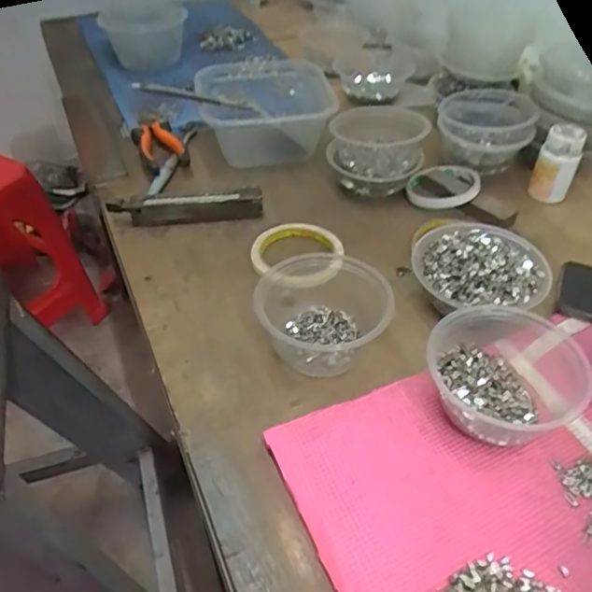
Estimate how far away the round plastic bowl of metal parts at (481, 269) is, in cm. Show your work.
Opposite edges: (412, 270), (548, 262)
True span ≈ 12.9 cm
Span in pixels = √((548 - 412)² + (270 - 262)²) = 136 px
Focal length ≈ 550 px
Distance from the camera = focal length · true span / span in pixels = 550 · 12.9 / 136 = 52.2 cm
